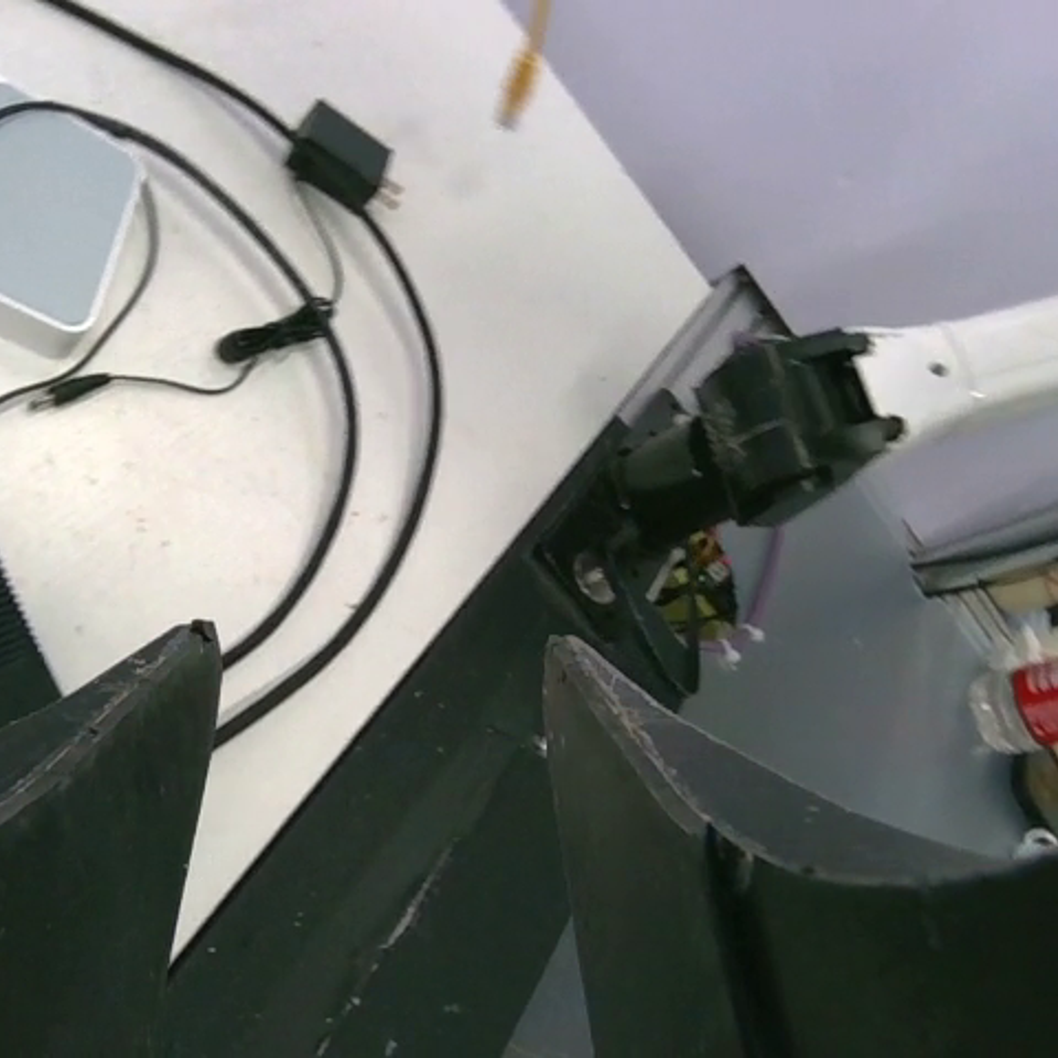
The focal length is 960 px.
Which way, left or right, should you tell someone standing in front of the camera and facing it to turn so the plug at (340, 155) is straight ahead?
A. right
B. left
A.
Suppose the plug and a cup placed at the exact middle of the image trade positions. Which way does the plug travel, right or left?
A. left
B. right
B.
